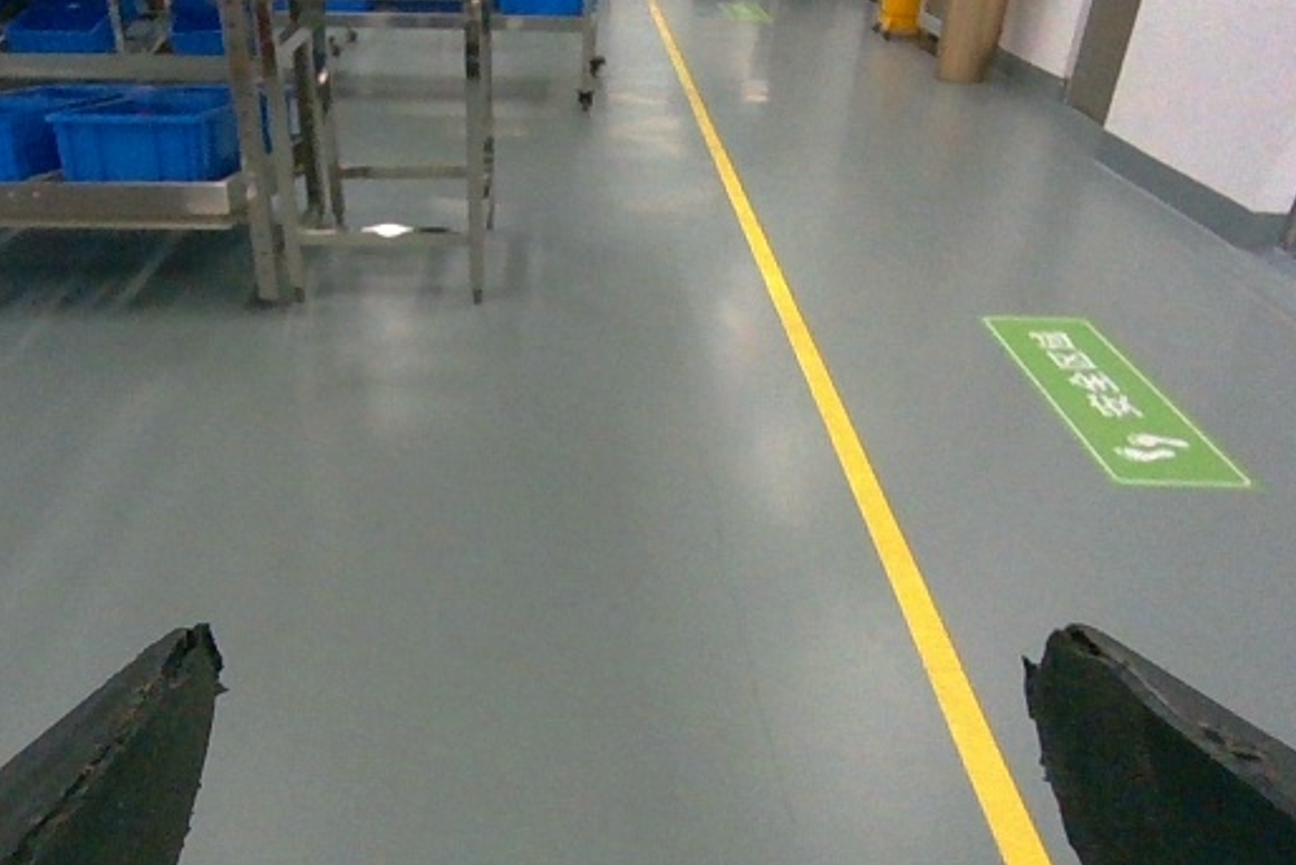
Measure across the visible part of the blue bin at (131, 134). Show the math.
Real size ≈ 39.3 cm
Opposite edges: (59, 134), (235, 134)
Size in pixels = 235 - 59 = 176 px
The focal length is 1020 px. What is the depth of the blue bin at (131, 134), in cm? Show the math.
Distance = focal length · real size / size in pixels = 1020 · 39.3 / 176 = 227.8 cm
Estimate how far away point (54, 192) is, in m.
2.326
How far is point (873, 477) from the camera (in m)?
1.951
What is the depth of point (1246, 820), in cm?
7.4
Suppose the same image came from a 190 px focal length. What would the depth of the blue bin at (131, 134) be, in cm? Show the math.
Distance = focal length · real size / size in pixels = 190 · 39.3 / 176 = 42.4 cm
